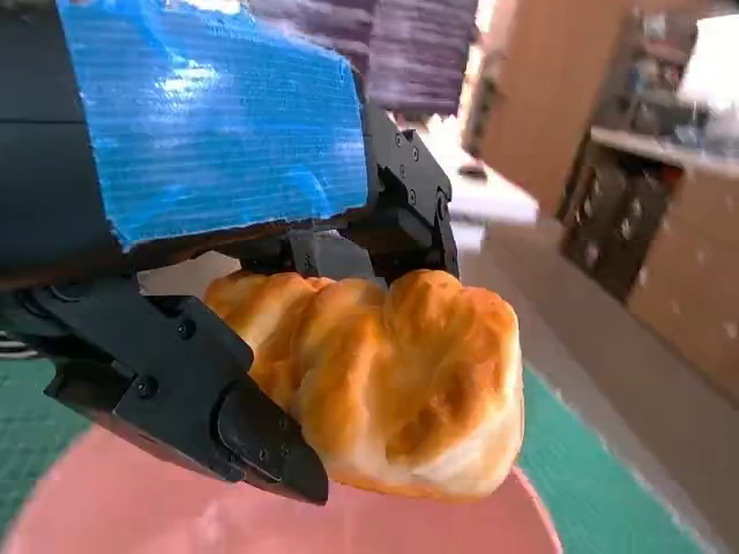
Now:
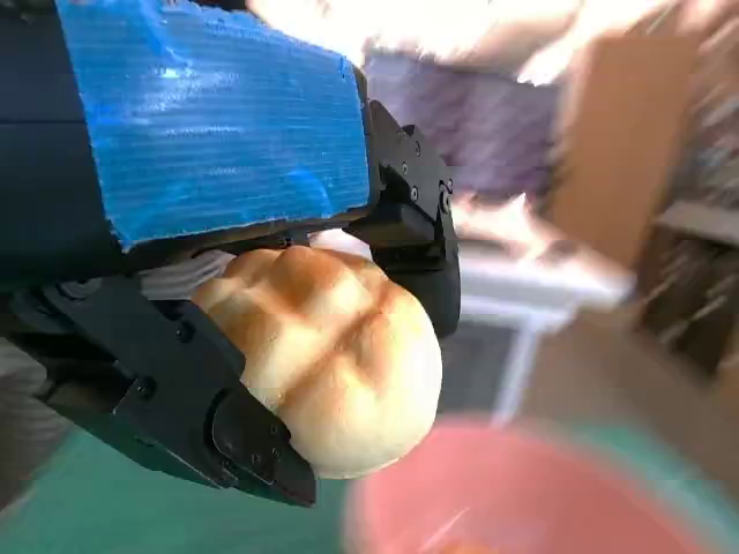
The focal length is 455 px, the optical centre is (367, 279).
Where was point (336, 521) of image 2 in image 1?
hidden
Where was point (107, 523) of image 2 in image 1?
out of view
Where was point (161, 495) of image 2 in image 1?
out of view
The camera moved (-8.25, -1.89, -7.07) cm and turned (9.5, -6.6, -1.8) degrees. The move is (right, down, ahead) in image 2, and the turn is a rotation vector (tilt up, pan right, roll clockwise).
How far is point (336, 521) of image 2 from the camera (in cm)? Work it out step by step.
Same point in image 1: hidden, so can't triangulate
Estimated depth ~ 34.1 cm
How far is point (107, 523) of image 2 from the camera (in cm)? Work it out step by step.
Same point in image 1: out of view, so can't triangulate
Estimated depth ~ 30.6 cm
